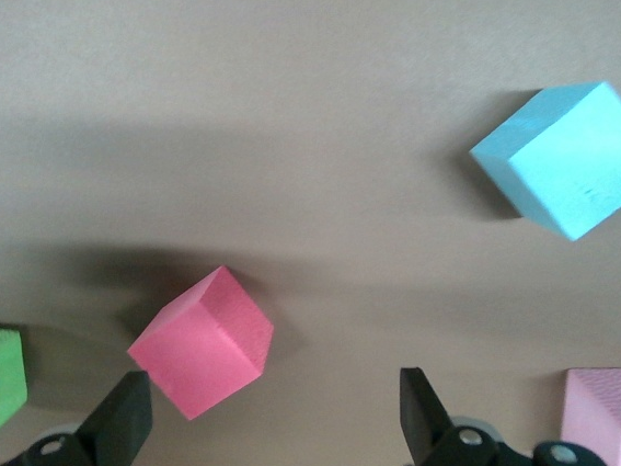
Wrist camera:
Prompt: Looking from the camera, where would a wedge on the light blue block at pixel (571, 158) stop it from drifting sideways into the small pink block at pixel (204, 349), right or left?
Response: left

Prompt: If the photo were cut vertically halfway between the light blue block at pixel (571, 158) and the small pink block at pixel (204, 349), would the light blue block at pixel (571, 158) be on the right or left piece?
Response: right

Prompt: If the photo were flipped upside down, which of the small pink block at pixel (204, 349) or the light blue block at pixel (571, 158) would end up nearer the bottom edge?
Response: the light blue block

Prompt: Pulling a blind down over this picture from the top, which disappears first: the light blue block at pixel (571, 158) or the small pink block at pixel (204, 349)?
Response: the light blue block

